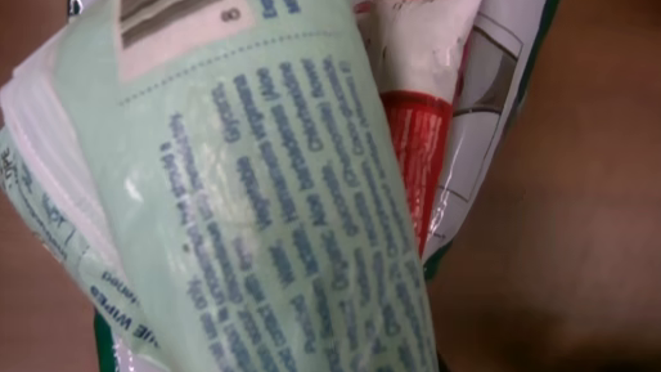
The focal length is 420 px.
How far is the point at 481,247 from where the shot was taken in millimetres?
226

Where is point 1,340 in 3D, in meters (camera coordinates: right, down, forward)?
(-0.158, 0.074, 0.201)

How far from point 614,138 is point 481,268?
108 millimetres

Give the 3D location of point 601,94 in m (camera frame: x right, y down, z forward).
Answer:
(0.156, -0.052, 0.236)

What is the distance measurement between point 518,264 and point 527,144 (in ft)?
0.217

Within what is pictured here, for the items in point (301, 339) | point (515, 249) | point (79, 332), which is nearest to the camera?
point (301, 339)

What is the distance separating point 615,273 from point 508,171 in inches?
3.31

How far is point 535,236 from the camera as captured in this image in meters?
0.229

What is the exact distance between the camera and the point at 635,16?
0.240 metres

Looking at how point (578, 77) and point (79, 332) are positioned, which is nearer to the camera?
point (79, 332)

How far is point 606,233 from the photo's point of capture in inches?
9.18

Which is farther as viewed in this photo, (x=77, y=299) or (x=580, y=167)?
(x=580, y=167)

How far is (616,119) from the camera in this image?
236 mm

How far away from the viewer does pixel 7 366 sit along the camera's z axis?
201mm

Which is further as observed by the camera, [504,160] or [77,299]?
[504,160]

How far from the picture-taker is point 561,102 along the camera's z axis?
23.3 cm

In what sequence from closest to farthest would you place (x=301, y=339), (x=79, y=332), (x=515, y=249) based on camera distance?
1. (x=301, y=339)
2. (x=79, y=332)
3. (x=515, y=249)

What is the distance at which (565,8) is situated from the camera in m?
0.235

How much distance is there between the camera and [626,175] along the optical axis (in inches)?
9.28

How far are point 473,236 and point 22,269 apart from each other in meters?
0.229

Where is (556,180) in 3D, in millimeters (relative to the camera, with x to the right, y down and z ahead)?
(126, -3, 231)

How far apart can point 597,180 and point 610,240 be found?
3.4cm

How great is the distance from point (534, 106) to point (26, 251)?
276 mm
